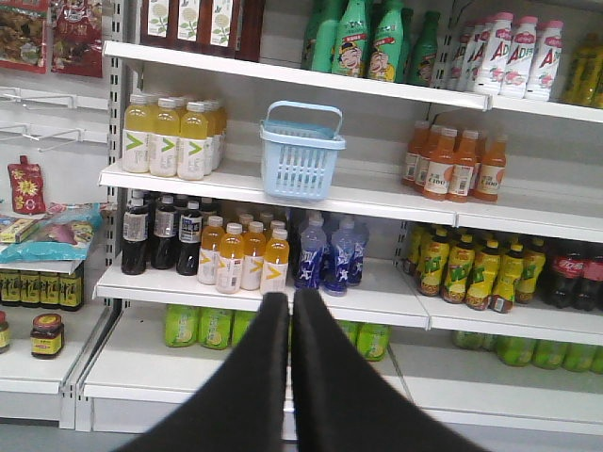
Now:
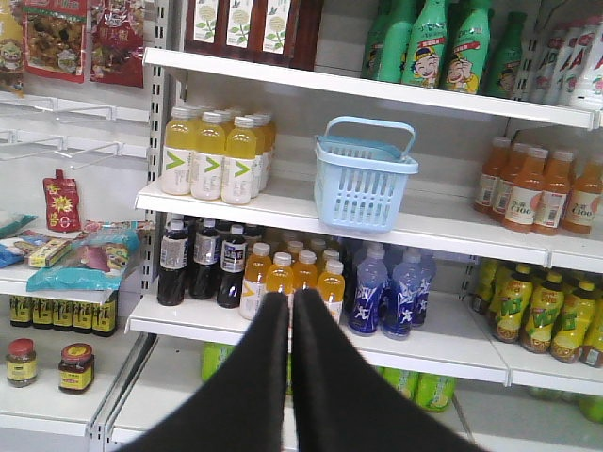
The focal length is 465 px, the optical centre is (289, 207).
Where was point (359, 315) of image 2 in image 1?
[303, 276]
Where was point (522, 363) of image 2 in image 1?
[441, 311]
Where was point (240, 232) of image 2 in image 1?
[196, 207]
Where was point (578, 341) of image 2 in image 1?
[486, 291]
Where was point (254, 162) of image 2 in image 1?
[206, 142]
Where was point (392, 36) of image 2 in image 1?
[322, 32]
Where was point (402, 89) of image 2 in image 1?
[331, 78]
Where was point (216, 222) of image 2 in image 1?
[173, 199]
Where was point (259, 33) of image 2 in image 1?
[206, 28]
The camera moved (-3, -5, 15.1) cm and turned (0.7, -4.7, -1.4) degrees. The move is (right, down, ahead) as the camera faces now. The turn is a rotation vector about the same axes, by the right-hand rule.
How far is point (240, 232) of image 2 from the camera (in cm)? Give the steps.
In image 1: (196, 207)
Lens distortion: small
Without the rotation = (196, 207) rotated by (-0.7, 4.7, 1.4) degrees = (235, 211)
Parallax in y = 211 - 232 = -21 px
Pixels from centre = 211 - 207 = 4 px
Depth = (focal length × move down - pixels from centre × move ahead) / parallax = (465 × (-5) - 4 × 15.1) / (-21) = (-2325 - 60.4) / (-21) = -2385.4 / (-21) = 113.6 cm
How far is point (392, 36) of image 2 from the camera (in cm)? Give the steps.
In image 1: (322, 32)
Lens distortion: small
Without the rotation = (322, 32) rotated by (-0.7, 4.7, 1.4) degrees = (365, 38)
Parallax in x = 365 - 392 = -27 px
Pixels from centre = 365 - 289 = 76 px
Depth = (focal length × move right - pixels from centre × move ahead) / parallax = (465 × (-3) - 76 × 15.1) / (-27) = (-1395 - 1147.6) / (-27) = -2542.6 / (-27) = 94.2 cm
